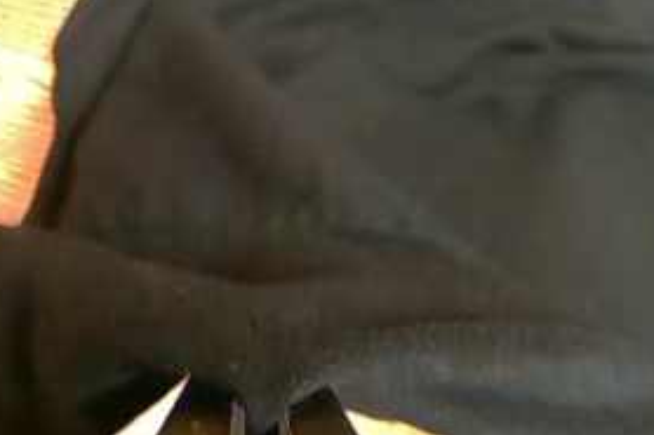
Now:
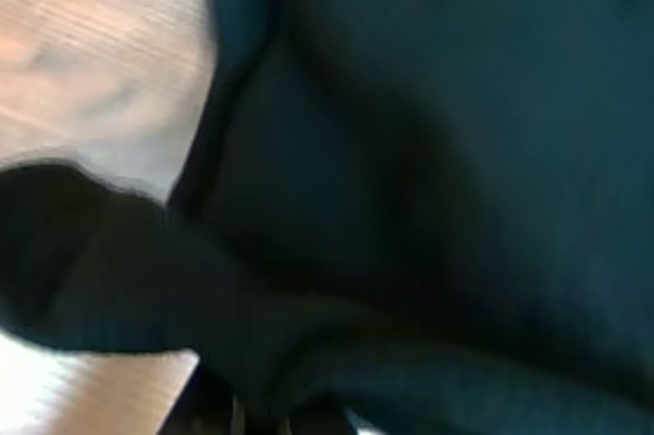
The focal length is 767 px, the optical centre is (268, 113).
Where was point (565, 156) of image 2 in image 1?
hidden
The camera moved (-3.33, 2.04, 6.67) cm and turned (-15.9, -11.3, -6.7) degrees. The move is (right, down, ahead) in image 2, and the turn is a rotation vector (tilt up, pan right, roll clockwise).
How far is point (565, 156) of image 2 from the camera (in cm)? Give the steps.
Match in image 1: hidden, so can't triangulate
Estimated depth: about 30.8 cm
